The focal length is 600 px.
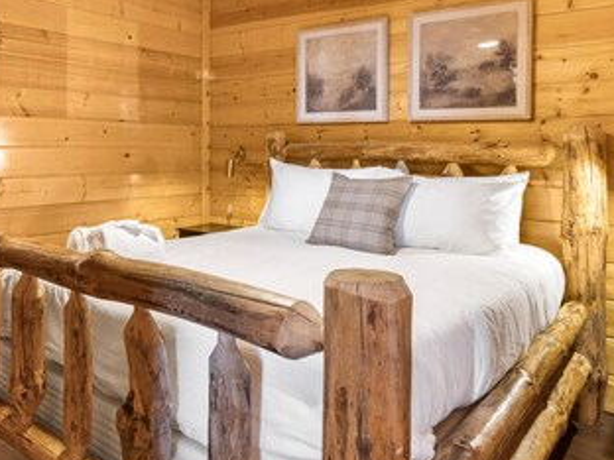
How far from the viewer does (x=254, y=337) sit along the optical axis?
1.18 metres

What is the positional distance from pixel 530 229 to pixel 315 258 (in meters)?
1.35

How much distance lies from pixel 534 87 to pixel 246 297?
2.59 meters

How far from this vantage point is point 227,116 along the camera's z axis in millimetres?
4353

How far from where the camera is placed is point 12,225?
3153mm

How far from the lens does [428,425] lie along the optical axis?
1533mm

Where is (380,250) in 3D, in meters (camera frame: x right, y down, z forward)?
(0.31, 0.09, 2.83)

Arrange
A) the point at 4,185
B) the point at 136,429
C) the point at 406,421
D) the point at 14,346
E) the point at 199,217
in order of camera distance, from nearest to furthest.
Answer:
the point at 406,421 → the point at 136,429 → the point at 14,346 → the point at 4,185 → the point at 199,217

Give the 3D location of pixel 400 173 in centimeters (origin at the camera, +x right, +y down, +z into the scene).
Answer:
(48, -31, 336)

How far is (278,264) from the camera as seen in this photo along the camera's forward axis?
2418 millimetres

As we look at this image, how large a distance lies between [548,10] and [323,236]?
163 centimetres

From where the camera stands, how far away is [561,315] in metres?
2.88

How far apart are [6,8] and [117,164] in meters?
1.18

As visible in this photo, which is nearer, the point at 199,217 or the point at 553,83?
the point at 553,83

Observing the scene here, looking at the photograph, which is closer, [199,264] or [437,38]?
[199,264]

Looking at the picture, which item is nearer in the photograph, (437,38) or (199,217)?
(437,38)

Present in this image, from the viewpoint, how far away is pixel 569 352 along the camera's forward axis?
2.89 metres

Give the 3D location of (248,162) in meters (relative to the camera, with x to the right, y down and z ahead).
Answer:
(-0.43, -0.49, 4.26)

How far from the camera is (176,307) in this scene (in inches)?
52.2

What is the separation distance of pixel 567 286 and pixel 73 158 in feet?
9.01

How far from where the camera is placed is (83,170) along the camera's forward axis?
3.53 m

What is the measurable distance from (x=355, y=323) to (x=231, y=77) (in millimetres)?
3545

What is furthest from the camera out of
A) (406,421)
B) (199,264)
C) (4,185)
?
(4,185)
